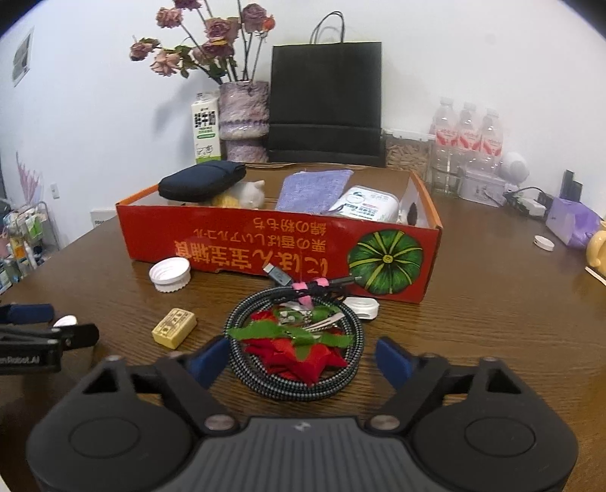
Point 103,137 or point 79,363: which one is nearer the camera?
Point 79,363
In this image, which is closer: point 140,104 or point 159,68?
Point 159,68
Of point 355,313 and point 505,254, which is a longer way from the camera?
Point 505,254
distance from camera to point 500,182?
Approx. 19.3 inches
